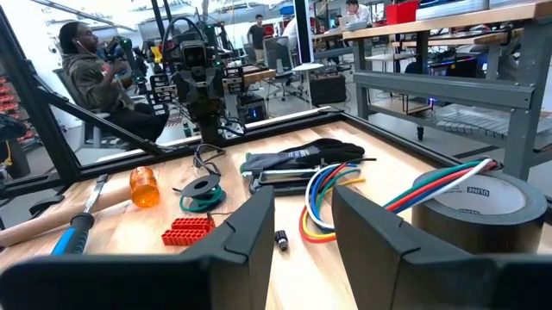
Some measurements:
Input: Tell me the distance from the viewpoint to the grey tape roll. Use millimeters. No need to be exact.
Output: 231 mm.
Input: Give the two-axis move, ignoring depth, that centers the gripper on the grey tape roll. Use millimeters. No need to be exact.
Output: 166 mm to the right, 76 mm down.
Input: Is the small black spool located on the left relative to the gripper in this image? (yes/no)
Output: Yes.
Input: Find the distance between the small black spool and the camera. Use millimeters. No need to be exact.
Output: 469 mm.
